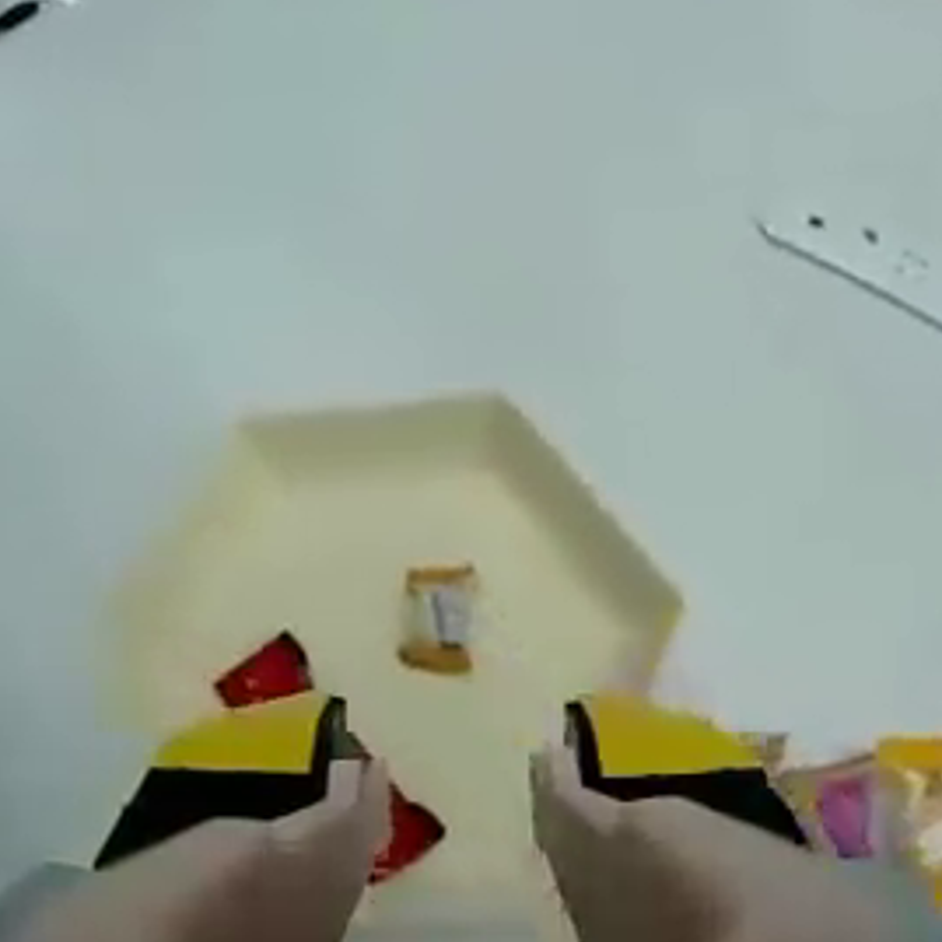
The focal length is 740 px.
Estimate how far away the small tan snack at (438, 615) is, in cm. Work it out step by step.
True size ≈ 4.1 cm
Opposite edges: (435, 674), (442, 565)
Apparent size = √((442 − 435)² + (674 − 565)²) = 109 px
Distance = focal length × true size ÷ apparent size = 740 × 4.1 ÷ 109 = 27.8 cm
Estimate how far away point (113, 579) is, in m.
0.301
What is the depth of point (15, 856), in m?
0.223
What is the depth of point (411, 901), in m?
0.210
